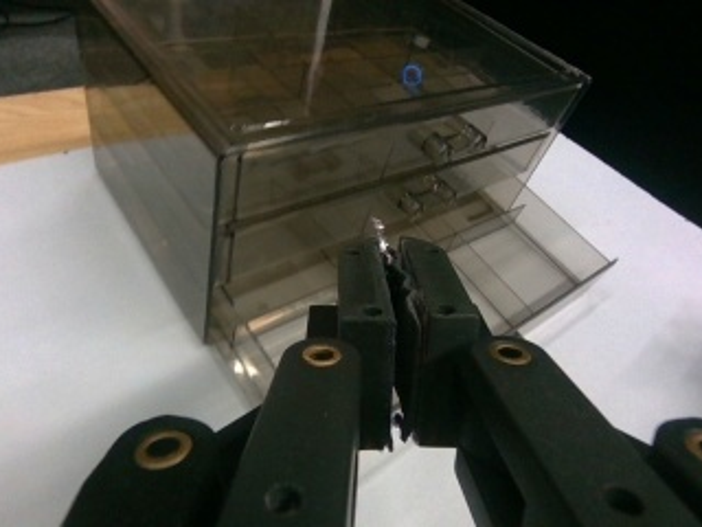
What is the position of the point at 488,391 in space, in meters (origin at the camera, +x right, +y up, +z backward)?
(0.019, -0.018, -0.068)

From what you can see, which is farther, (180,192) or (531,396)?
(180,192)

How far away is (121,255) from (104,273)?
0.01 m

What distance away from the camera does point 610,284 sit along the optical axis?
0.32 metres

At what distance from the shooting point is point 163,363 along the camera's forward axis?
204 mm

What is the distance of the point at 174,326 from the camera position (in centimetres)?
21.7

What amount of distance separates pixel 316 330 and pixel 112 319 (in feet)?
0.52

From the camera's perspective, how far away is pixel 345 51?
314 mm

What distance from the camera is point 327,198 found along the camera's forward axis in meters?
0.19

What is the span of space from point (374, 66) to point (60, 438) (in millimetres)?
279

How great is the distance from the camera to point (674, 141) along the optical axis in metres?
0.68

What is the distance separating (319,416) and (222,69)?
0.817 feet

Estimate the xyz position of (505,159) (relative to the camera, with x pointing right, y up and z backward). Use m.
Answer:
(0.090, 0.061, -0.280)

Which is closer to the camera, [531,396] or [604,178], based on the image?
[531,396]

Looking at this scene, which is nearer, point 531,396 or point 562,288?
point 531,396

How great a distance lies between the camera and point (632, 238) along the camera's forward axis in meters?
0.37

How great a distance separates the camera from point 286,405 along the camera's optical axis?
62 millimetres
